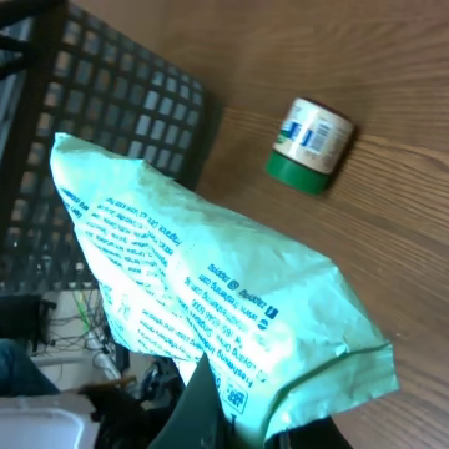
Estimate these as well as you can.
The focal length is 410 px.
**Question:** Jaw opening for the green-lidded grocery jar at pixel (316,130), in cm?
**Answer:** 6.4 cm

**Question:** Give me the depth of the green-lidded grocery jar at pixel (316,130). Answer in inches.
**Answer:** 15.4 in

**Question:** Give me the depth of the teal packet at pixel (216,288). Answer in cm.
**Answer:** 8.1 cm

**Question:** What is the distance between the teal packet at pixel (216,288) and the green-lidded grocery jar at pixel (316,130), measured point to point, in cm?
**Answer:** 33.2 cm

